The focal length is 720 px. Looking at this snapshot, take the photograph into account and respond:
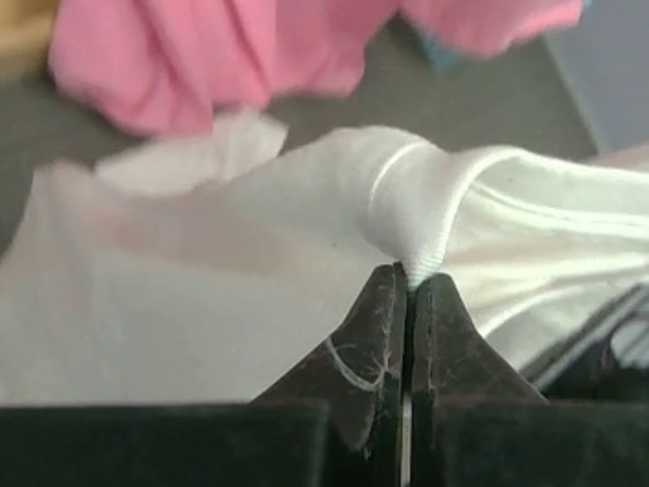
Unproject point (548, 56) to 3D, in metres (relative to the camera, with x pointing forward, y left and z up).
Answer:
(0.837, -0.271, 0.227)

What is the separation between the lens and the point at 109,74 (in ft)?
1.82

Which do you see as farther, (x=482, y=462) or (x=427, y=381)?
(x=427, y=381)

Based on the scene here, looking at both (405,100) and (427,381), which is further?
(405,100)

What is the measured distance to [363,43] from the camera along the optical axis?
26.84 inches

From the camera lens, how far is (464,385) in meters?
0.09

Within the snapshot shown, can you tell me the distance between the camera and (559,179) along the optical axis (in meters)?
0.17

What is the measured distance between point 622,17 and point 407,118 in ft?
1.02

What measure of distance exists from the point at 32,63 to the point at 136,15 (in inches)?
3.31

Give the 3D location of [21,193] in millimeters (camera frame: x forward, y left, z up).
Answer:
(551, 218, 37)

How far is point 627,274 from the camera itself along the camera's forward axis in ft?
0.67

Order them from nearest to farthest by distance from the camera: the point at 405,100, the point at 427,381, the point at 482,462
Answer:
the point at 482,462
the point at 427,381
the point at 405,100

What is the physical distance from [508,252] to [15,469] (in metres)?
0.16

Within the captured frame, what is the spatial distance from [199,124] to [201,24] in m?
0.08

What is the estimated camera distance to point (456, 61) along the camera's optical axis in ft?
2.51

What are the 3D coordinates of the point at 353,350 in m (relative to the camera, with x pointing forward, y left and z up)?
(0.097, -0.004, -0.014)

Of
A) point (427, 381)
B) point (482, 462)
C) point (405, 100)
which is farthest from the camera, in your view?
point (405, 100)

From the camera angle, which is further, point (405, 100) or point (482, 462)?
point (405, 100)

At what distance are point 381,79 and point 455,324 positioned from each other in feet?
2.09

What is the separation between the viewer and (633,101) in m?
0.84

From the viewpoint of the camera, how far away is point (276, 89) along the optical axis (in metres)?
0.64

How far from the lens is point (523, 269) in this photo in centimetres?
18.3
